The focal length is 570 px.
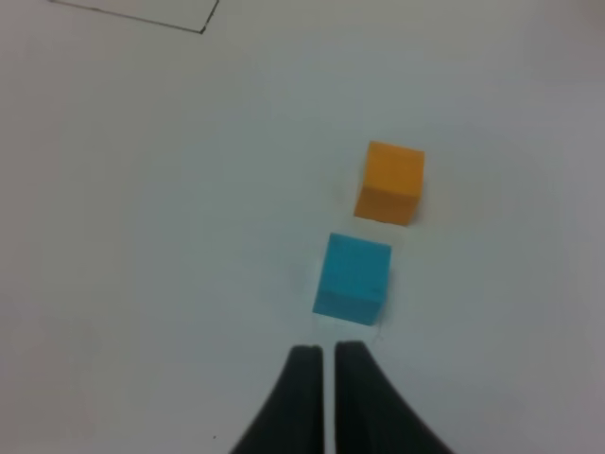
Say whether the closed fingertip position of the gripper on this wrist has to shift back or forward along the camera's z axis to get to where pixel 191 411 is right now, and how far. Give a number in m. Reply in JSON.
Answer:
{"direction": "forward", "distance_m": 0.207}

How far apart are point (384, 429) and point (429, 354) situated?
0.291m

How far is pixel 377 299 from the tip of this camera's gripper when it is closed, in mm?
227

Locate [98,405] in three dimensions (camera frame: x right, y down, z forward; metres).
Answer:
(-0.114, 0.098, 0.324)

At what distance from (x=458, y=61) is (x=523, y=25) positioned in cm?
9.6

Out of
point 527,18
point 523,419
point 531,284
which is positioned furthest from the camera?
point 527,18

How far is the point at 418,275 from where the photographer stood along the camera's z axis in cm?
39.3

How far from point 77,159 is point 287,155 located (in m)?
0.155

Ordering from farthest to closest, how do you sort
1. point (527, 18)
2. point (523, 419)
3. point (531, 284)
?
point (527, 18) > point (531, 284) > point (523, 419)

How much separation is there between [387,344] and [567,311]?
12.8cm

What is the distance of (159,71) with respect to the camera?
1.568 ft

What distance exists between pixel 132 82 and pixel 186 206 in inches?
5.24

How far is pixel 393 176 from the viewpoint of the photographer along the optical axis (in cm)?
38.8

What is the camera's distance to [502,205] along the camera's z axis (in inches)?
17.07

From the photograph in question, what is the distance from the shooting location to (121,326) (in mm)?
351

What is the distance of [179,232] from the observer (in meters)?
0.392

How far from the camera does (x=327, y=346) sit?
357mm

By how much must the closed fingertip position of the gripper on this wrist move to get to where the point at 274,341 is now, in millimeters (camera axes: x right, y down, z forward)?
(-21, 38, 235)

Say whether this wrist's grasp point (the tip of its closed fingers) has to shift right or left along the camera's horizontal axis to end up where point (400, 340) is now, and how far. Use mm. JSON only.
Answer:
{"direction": "right", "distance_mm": 59}

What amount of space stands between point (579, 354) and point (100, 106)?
1.272 ft

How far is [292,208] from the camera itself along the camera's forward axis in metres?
0.413

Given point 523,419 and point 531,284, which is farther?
point 531,284

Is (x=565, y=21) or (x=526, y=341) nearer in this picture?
(x=526, y=341)

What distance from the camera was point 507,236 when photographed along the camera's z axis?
418 millimetres

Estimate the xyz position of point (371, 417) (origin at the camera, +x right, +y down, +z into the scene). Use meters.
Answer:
(0.011, 0.028, 0.086)

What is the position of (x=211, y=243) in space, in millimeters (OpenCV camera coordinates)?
(-61, 9, 390)

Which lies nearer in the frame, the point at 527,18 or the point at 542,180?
the point at 542,180
